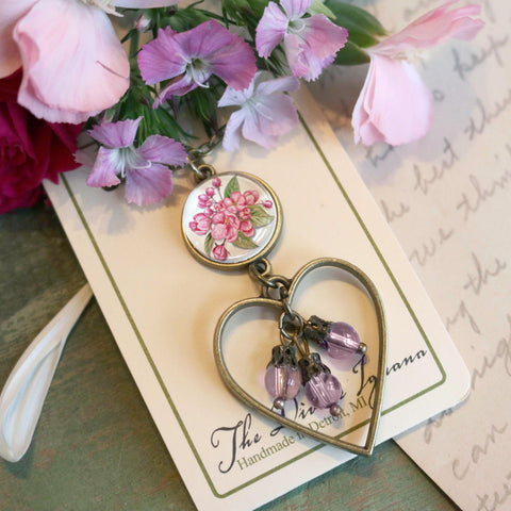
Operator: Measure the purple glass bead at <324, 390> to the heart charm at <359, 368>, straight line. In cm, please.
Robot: 1.0cm
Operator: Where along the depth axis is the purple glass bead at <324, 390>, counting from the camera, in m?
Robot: 0.175m
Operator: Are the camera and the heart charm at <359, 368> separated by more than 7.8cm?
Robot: yes
